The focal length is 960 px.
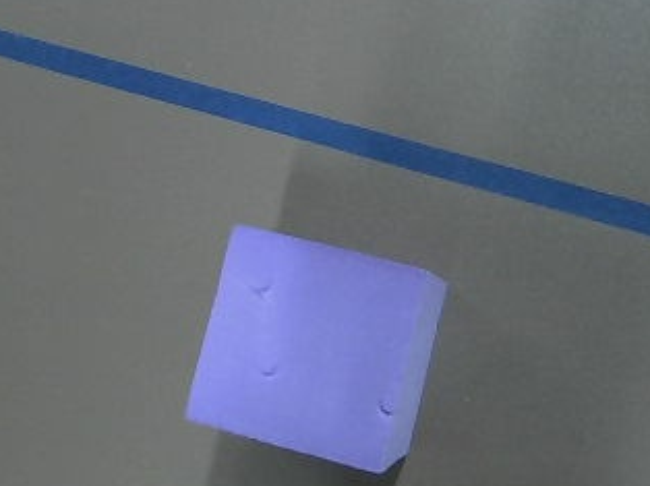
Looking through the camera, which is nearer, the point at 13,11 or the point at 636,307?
the point at 636,307

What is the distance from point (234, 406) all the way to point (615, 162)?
15.3 centimetres

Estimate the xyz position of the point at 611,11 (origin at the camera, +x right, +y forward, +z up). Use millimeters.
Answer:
(100, 329, 81)

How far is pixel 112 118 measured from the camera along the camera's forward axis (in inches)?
14.40

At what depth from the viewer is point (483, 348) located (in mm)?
327

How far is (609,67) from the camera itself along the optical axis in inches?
12.87

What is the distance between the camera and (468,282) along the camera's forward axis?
0.330 metres

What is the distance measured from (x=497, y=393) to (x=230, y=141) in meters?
0.133

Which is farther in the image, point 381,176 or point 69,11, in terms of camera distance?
point 69,11

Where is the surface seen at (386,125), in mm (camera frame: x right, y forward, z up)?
(22, 342, 42)

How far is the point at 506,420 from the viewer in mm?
323

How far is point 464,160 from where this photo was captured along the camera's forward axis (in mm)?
335

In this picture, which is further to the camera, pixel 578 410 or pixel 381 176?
pixel 381 176

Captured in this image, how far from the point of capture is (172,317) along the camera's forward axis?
35.3cm

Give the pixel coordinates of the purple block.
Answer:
(317, 344)

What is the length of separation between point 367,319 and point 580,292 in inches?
3.46

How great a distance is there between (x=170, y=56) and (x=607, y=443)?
0.211 metres

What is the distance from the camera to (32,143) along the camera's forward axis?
0.372 metres
